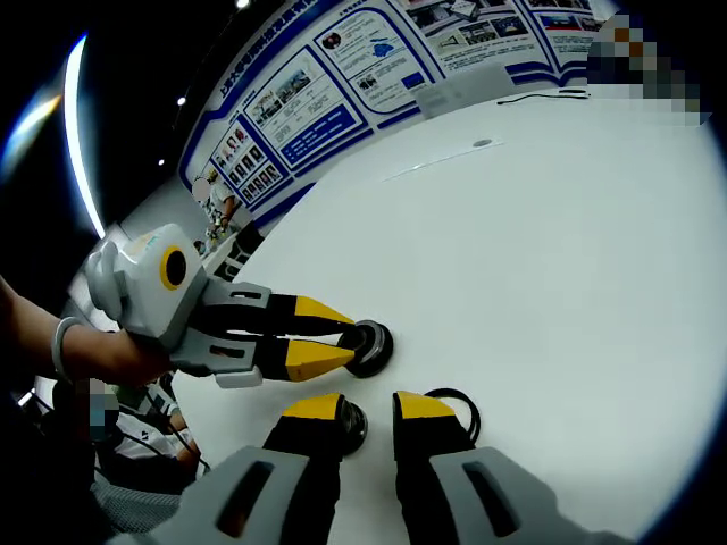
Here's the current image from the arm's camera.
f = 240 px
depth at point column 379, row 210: 15.0 inches
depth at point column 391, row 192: 16.2 inches
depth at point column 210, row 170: 113.9 inches
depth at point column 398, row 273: 9.5 inches
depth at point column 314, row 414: 3.2 inches
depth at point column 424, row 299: 7.8 inches
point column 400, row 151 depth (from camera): 24.1 inches
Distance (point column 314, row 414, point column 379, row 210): 13.6 inches
